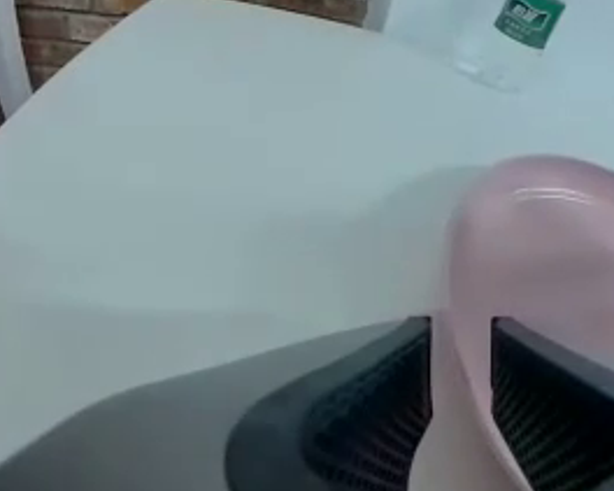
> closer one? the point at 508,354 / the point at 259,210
The point at 508,354.
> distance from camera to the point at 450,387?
Approximately 15 centimeters.
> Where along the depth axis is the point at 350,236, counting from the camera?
Approximately 19 centimeters.
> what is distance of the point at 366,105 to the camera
Approximately 27 centimeters.
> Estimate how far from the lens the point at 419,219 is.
Approximately 20 centimeters.
